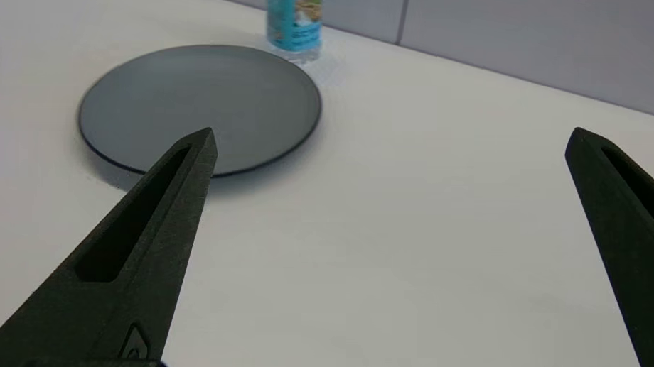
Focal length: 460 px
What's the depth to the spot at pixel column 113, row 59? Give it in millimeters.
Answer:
About 536mm.
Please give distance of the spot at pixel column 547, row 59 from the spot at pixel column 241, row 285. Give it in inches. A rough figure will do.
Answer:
About 17in.
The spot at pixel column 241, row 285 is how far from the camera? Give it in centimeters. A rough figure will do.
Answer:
About 32cm.
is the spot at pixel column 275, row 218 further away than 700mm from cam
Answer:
No.
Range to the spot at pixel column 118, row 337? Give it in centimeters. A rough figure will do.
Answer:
About 8cm.
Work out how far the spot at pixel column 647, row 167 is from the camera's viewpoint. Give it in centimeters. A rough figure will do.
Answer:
About 43cm.
